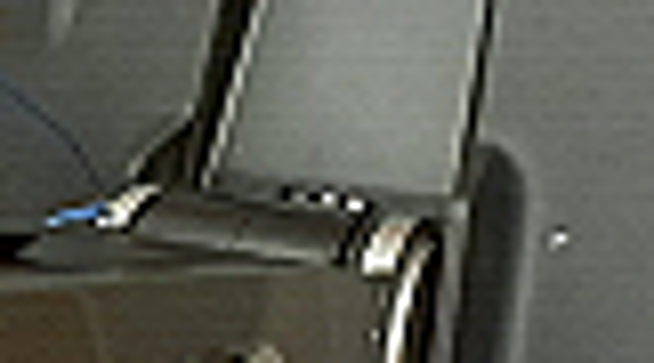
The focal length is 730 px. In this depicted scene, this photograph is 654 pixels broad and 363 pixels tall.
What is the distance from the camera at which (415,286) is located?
13.32 inches

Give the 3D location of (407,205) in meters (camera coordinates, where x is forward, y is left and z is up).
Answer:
(0.445, -0.050, -0.015)

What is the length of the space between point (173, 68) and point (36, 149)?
0.403 feet

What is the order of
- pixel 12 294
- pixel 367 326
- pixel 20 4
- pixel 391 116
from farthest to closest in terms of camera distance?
pixel 20 4 → pixel 391 116 → pixel 367 326 → pixel 12 294

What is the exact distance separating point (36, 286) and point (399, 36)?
36.5cm

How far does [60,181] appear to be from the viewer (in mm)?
530

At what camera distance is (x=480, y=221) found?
0.403m

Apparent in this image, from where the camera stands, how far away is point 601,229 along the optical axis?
1.265 feet

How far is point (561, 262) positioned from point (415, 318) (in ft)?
0.325

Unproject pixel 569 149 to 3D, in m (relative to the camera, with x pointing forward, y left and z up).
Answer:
(0.399, -0.136, 0.018)

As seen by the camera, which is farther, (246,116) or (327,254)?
(246,116)

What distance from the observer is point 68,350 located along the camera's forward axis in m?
0.171

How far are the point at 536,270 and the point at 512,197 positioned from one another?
0.042m

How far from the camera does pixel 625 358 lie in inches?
14.59

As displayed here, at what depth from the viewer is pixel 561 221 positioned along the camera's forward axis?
0.392 m

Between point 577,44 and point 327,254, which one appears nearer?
point 327,254

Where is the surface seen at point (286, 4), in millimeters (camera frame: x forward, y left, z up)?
(530, 28, 129)

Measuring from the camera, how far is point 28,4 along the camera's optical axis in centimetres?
57.2

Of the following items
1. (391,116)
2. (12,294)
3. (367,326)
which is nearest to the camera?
(12,294)

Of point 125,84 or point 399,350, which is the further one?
point 125,84

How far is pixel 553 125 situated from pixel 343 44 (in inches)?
6.50

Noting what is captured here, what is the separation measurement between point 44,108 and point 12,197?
0.224 feet

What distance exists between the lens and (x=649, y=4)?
40.3 cm
